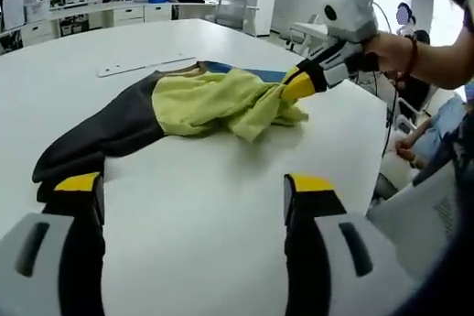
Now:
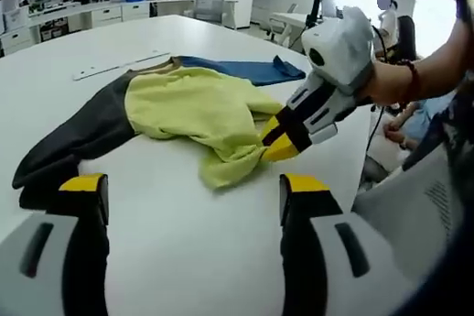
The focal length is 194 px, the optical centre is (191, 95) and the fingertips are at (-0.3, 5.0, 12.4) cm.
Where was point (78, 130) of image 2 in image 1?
[104, 128]
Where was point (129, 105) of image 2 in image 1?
[157, 106]
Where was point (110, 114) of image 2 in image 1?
[138, 113]
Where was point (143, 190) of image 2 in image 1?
[170, 188]
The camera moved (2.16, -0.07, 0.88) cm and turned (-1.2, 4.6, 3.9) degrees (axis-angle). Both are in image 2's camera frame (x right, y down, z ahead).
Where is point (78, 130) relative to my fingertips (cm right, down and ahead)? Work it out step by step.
Match in image 1: (104, 128)
Lens distortion: too large to triangulate
Depth ≈ 26.3 cm
Right of the camera ≈ -17.8 cm
Down from the camera ≈ 5.4 cm
Offset = (right, down, depth) - fingertips = (-17.8, 5.4, 26.3) - (-0.3, 5.0, 12.4) = (-17.5, 0.4, 13.9) cm
Would the fingertips close on that exact spot? no
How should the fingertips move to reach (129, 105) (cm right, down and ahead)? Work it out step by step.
Match in image 1: (157, 106)
Lens distortion: too large to triangulate
Depth ≈ 33.6 cm
Right of the camera ≈ -11.2 cm
Down from the camera ≈ 1.8 cm
Offset = (right, down, depth) - fingertips = (-11.2, 1.8, 33.6) - (-0.3, 5.0, 12.4) = (-10.9, -3.2, 21.2) cm
Would the fingertips close on that exact spot? no
